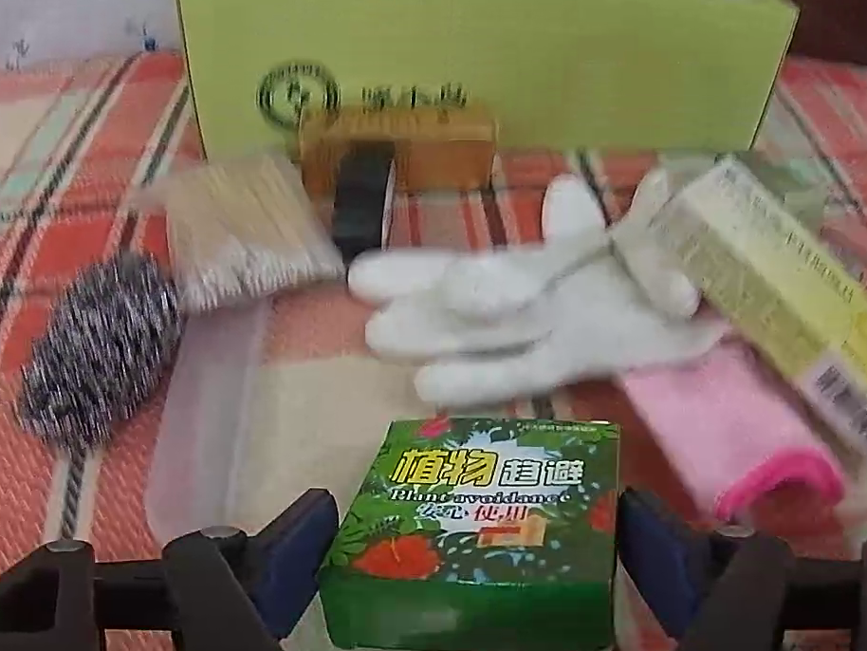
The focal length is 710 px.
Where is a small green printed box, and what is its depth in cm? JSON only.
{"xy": [476, 525], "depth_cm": 12.7}
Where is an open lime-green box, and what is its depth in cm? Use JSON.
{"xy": [476, 85], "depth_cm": 29.7}
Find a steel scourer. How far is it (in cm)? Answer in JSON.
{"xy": [103, 344], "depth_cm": 18.8}
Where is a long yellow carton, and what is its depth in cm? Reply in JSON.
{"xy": [789, 311], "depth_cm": 21.0}
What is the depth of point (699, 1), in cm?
27.4
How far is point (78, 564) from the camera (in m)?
0.09
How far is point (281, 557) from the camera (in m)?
0.11
